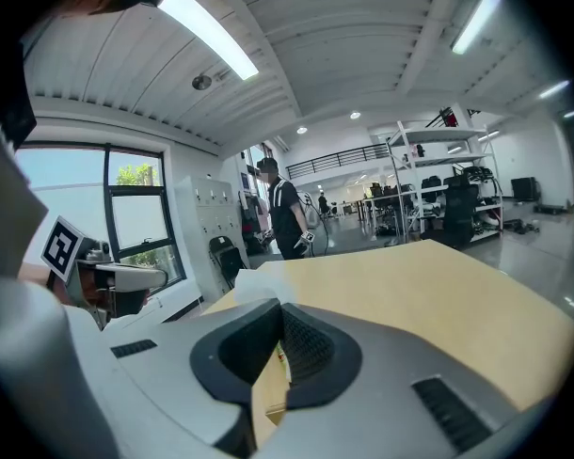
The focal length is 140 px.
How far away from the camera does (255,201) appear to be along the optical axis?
3271mm

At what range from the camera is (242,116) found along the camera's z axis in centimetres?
193.2

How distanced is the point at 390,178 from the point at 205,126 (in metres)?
5.506

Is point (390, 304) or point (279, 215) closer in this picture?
point (390, 304)

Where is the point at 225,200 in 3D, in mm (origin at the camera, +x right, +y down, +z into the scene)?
(-988, -466, 2158)

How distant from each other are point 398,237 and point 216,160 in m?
3.705

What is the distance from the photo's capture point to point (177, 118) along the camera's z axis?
1.451 metres

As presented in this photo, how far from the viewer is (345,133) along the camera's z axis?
417.8 centimetres

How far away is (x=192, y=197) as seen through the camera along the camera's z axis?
5.312ft

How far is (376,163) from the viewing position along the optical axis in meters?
4.211

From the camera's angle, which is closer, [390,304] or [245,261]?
[390,304]

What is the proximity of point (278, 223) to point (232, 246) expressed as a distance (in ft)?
3.652

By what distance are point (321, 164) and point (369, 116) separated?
270.4 cm

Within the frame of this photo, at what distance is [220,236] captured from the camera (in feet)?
6.408

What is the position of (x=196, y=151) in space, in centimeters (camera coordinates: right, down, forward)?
(-164.6, -143.0, 215.4)

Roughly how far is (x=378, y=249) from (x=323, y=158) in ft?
15.169

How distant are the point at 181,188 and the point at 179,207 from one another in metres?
0.269

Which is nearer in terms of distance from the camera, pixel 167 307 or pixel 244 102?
pixel 167 307

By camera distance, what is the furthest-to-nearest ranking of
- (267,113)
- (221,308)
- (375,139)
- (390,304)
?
(375,139) → (267,113) → (221,308) → (390,304)

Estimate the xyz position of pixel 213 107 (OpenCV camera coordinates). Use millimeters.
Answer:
(-1049, -1766, 1547)

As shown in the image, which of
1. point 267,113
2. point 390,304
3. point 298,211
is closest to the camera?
point 390,304

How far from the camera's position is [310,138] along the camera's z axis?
4459 mm

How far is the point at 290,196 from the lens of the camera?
126.3 cm
